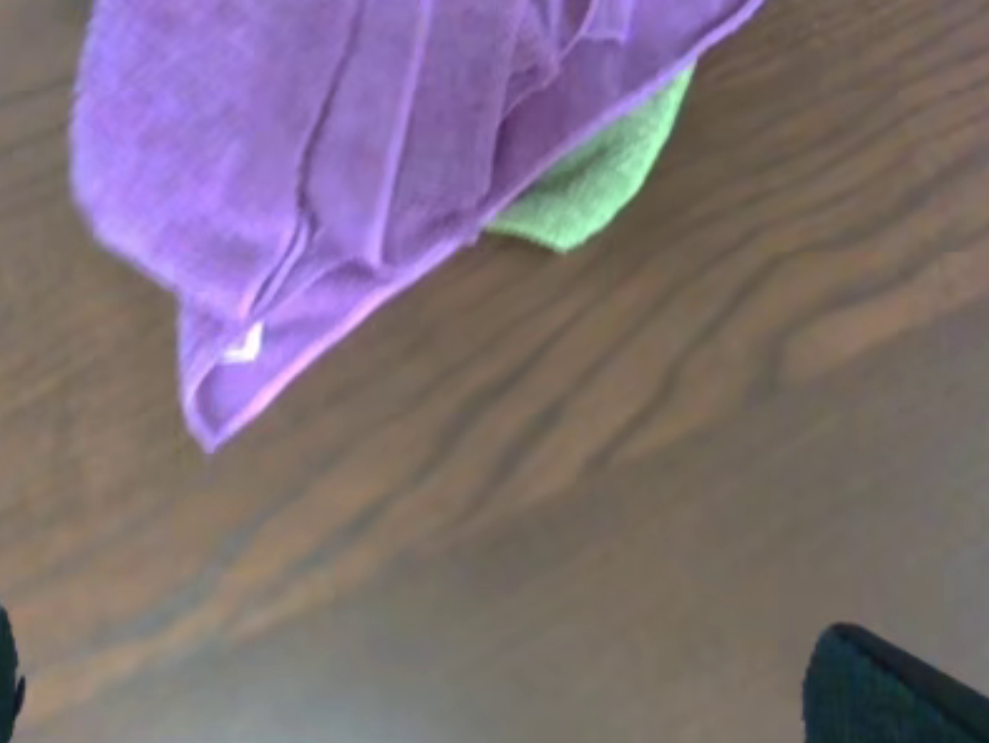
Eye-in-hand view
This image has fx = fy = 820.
**The small white tag near (x=245, y=353) would end up on which side, left or right, if the picture were turned through 180°?**
Right

**Is the claim 'the small white tag near (x=245, y=353) is not on the right side of the photo' correct?**
Yes

